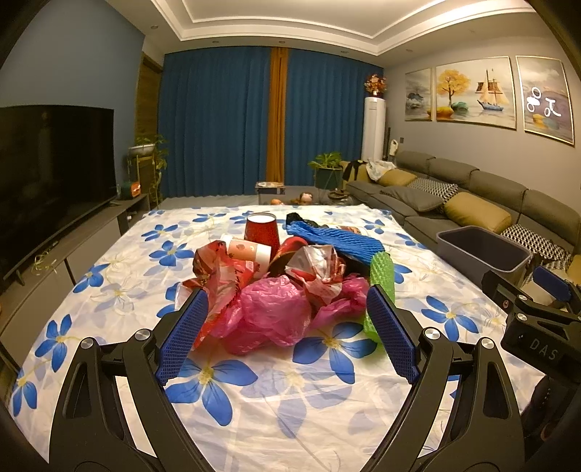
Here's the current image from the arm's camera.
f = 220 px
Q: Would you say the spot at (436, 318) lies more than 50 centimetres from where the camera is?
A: No
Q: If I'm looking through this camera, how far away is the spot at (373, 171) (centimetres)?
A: 268.0 centimetres
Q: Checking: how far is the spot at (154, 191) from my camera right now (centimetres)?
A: 210.0 centimetres
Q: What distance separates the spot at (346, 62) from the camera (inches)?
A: 109.9 inches
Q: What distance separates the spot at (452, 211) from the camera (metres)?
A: 1.541 metres
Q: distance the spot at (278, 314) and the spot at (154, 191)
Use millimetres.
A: 2439 millimetres
